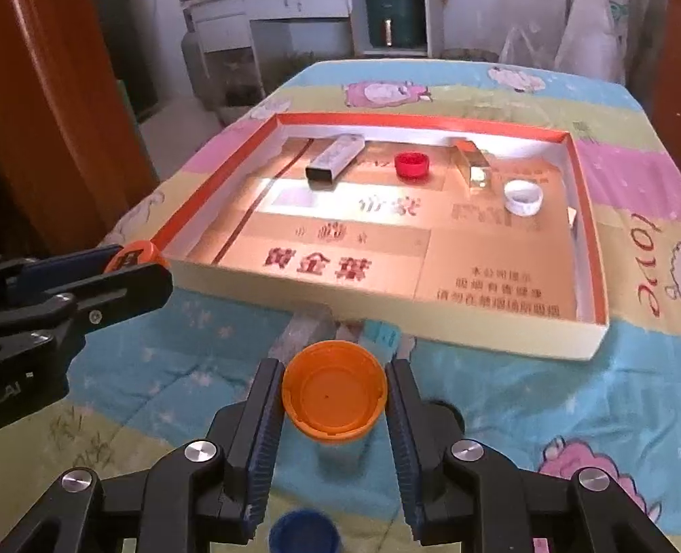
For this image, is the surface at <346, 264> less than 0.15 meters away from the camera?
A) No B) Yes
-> A) No
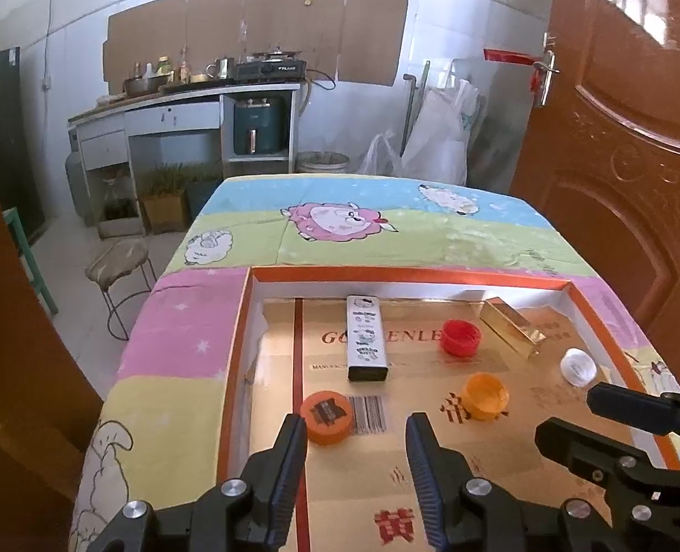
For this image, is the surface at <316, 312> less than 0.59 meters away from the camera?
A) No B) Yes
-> B) Yes
